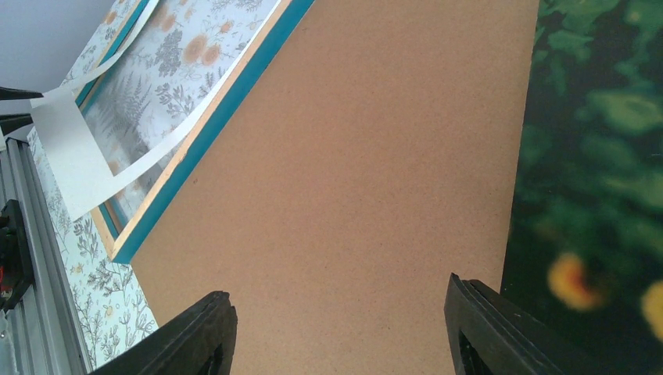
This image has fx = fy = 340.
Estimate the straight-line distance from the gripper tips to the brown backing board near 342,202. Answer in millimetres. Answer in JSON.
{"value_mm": 147}
